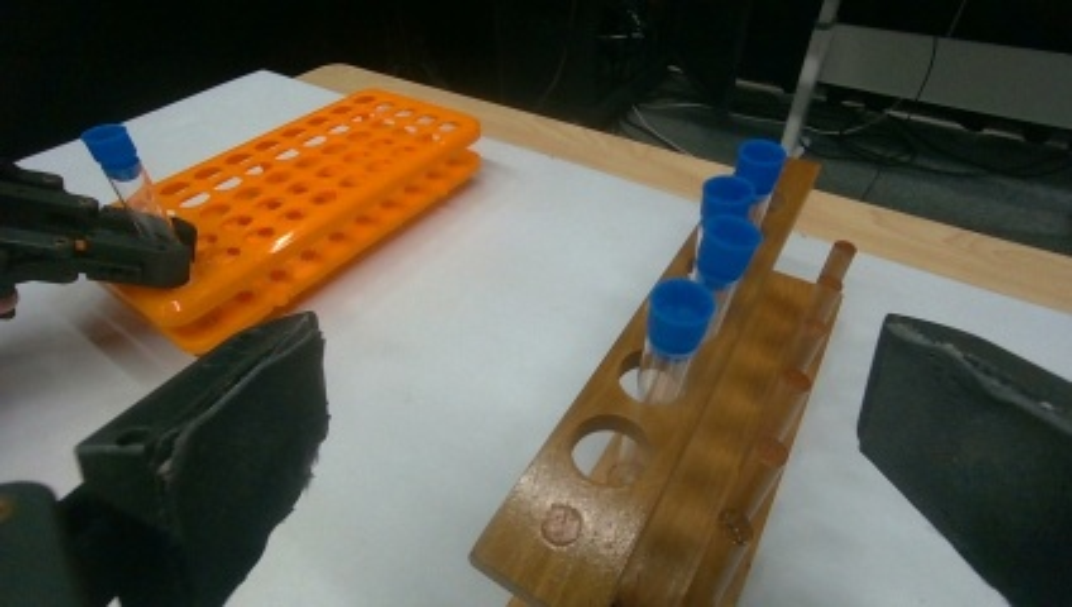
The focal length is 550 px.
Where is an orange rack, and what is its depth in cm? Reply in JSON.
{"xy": [292, 203], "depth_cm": 32.5}
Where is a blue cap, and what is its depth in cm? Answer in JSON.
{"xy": [678, 302], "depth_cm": 14.4}
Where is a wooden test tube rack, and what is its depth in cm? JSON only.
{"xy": [592, 539], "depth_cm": 13.6}
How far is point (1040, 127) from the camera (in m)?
1.60
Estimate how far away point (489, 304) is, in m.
0.32
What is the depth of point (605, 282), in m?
0.34
